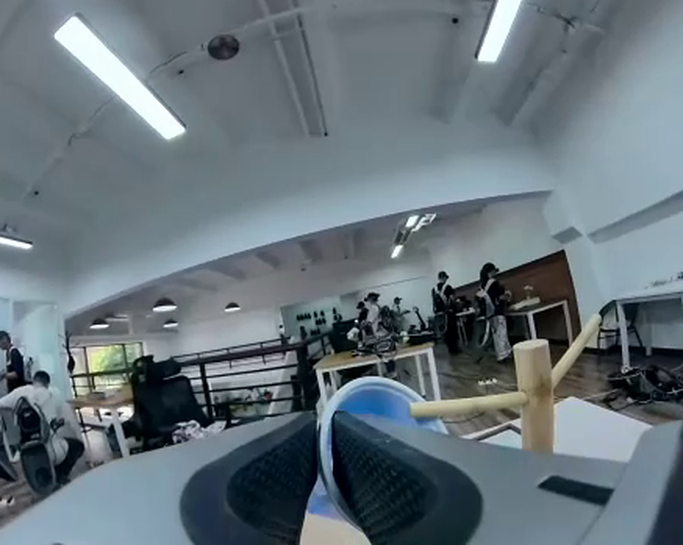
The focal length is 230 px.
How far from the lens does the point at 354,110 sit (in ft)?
9.29

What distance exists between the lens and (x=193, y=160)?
3008 mm

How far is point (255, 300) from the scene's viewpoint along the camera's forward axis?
4734mm

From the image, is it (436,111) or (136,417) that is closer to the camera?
(136,417)

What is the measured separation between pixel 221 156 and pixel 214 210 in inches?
33.72

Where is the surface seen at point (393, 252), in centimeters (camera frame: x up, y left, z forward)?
(45.1, -112.4, 517.8)

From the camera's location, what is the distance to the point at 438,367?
3.91m

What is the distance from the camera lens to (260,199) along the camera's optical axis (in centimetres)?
293.8

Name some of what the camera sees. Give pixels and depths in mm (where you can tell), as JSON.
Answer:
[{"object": "wooden mug tree", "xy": [535, 392]}, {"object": "blue cup", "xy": [368, 405], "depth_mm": 119}]

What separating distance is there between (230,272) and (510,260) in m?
5.48

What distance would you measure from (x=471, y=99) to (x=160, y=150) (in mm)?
4254

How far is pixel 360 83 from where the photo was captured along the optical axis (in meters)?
2.46

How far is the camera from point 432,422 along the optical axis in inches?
4.45

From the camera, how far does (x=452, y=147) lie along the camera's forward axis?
2936 mm

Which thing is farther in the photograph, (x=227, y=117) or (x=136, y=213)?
(x=136, y=213)

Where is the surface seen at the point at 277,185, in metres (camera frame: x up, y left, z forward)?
(1.153, 0.814, 2.963)

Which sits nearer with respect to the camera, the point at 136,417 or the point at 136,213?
the point at 136,417

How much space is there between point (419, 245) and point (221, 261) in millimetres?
4087
